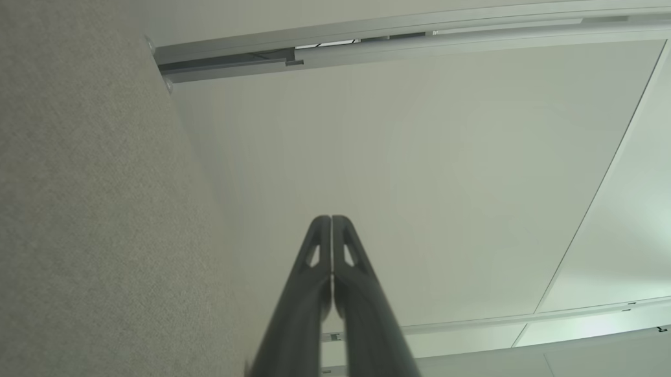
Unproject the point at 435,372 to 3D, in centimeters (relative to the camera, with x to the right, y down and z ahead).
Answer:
(33.1, 60.5, 100.2)

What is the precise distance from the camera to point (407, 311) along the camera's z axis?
42.10 inches

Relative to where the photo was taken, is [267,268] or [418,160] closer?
[418,160]

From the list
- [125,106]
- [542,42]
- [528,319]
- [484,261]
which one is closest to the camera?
[125,106]

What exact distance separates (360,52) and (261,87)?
0.204m

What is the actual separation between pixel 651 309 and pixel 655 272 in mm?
220

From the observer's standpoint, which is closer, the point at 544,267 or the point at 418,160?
the point at 418,160

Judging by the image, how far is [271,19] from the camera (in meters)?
0.561

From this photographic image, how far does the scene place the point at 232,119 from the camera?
2.216 feet

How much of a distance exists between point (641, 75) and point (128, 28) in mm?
893

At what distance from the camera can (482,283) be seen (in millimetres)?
993

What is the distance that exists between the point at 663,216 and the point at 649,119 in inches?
14.56

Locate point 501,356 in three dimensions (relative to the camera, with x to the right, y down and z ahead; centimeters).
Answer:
(56.8, 57.4, 103.4)

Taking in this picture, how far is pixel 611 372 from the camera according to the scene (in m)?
0.987

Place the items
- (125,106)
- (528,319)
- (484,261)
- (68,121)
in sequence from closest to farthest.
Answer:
(68,121) < (125,106) < (484,261) < (528,319)

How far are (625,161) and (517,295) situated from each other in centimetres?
52.9

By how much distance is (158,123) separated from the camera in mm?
310

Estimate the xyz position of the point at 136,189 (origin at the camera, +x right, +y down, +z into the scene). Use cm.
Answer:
(-15.8, 0.1, 25.0)

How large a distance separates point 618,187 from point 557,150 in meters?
0.237

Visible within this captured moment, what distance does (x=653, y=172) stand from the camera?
2.499 ft

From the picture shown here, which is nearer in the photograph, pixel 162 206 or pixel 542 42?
pixel 162 206

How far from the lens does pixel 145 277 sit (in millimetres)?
245

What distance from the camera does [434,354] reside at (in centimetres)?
114.3
